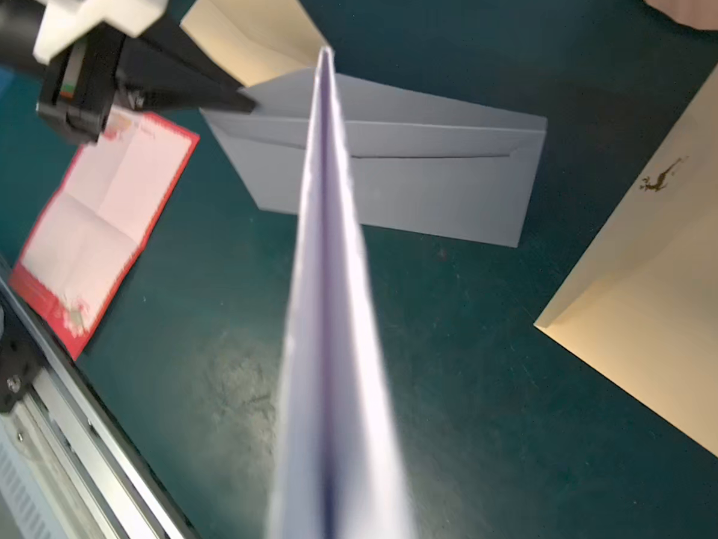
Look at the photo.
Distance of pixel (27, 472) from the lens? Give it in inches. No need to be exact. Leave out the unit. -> 15
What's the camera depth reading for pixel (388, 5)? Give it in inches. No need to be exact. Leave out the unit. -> 15
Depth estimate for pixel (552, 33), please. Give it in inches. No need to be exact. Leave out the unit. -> 13
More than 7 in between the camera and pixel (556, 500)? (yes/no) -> Yes
